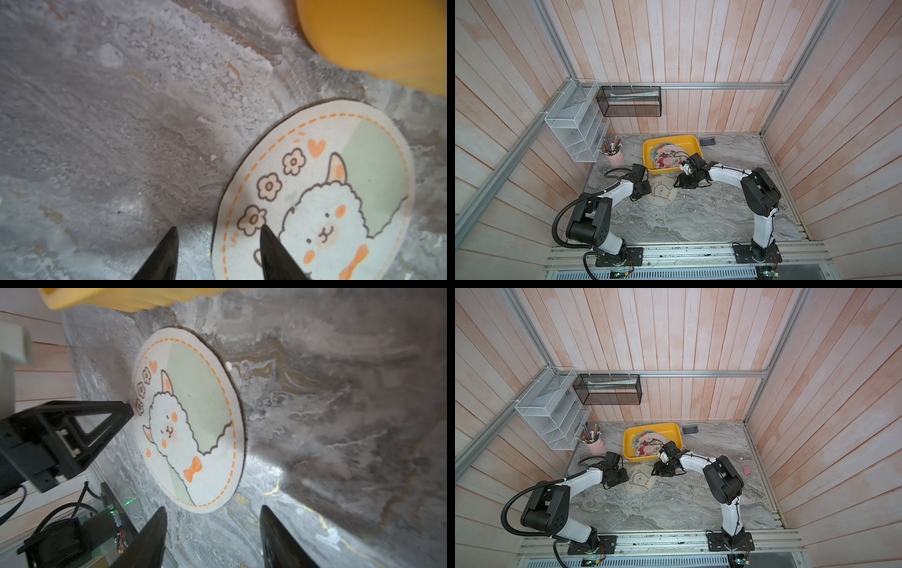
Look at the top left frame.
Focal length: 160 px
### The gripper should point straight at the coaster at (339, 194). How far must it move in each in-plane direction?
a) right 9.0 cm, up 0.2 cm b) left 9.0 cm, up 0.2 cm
a

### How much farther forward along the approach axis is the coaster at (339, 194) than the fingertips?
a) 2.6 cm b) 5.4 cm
a

